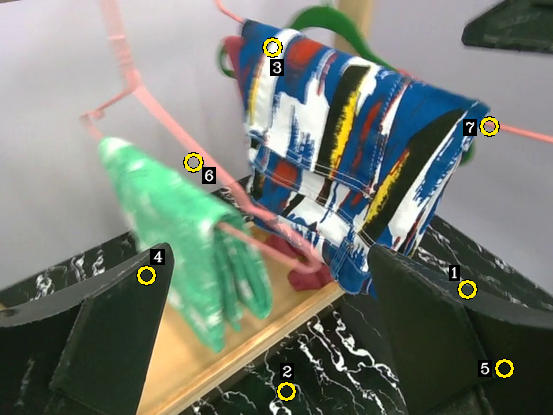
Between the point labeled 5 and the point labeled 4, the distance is 0.11 m.
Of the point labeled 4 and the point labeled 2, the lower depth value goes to the point labeled 4.
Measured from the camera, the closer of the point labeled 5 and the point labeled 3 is the point labeled 5.
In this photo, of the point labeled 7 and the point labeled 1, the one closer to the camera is the point labeled 1.
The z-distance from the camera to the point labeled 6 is 0.80 m.
